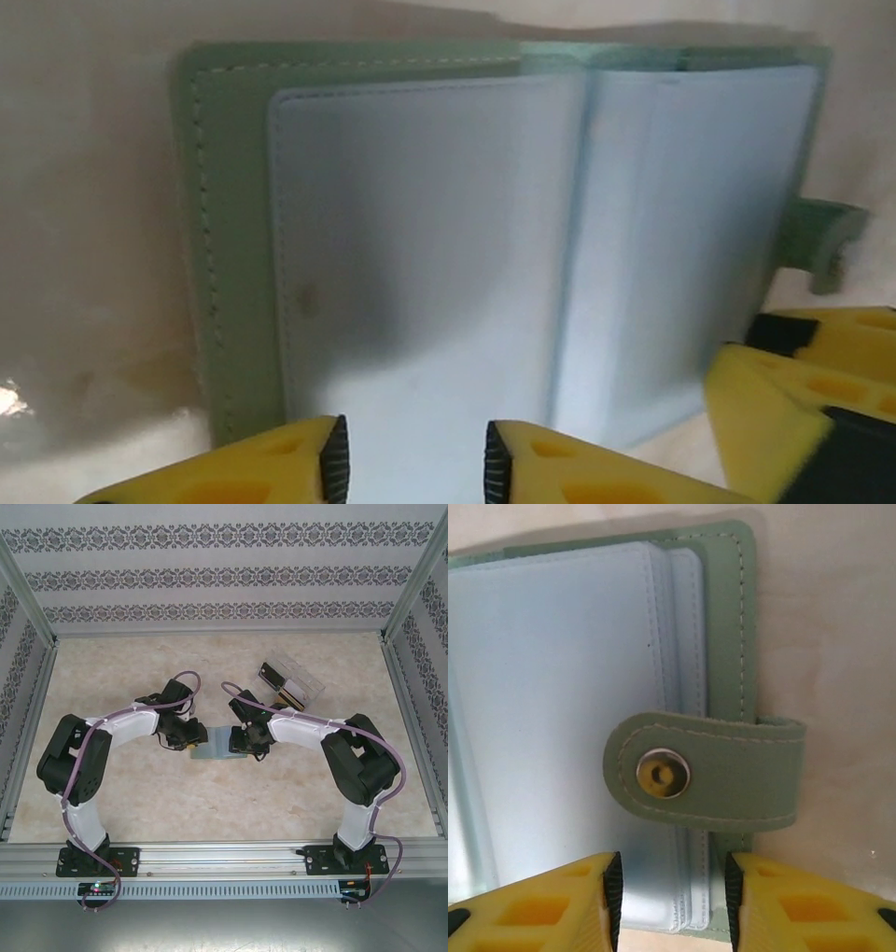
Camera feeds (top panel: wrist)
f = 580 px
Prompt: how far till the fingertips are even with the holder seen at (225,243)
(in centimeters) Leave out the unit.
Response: 0.7

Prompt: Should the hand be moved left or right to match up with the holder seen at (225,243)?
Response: left

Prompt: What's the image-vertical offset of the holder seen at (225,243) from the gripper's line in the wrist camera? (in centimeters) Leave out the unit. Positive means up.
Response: 3.3

